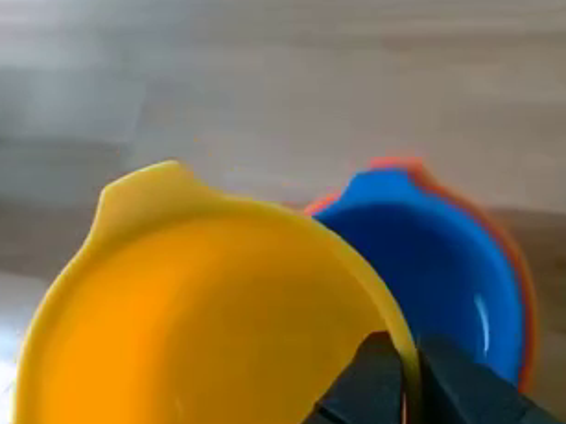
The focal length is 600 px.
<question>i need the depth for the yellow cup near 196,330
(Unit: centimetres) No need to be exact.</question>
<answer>Depth: 12cm.</answer>
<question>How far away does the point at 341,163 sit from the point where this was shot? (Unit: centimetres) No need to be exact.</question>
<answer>That's 25cm.</answer>
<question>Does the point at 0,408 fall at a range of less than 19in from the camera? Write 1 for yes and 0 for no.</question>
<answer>1</answer>
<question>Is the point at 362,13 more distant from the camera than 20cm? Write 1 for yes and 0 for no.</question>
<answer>1</answer>
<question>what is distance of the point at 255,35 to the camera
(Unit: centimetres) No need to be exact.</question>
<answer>Depth: 28cm.</answer>
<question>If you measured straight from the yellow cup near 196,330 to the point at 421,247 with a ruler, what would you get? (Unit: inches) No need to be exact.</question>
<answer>Estimated: 3in.</answer>
